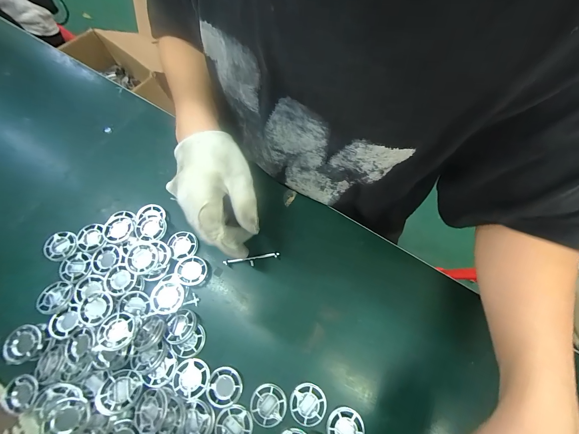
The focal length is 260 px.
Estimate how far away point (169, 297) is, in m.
0.31
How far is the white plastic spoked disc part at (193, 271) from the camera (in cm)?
33.1
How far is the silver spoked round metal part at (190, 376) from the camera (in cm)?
29.1
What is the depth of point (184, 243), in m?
0.34
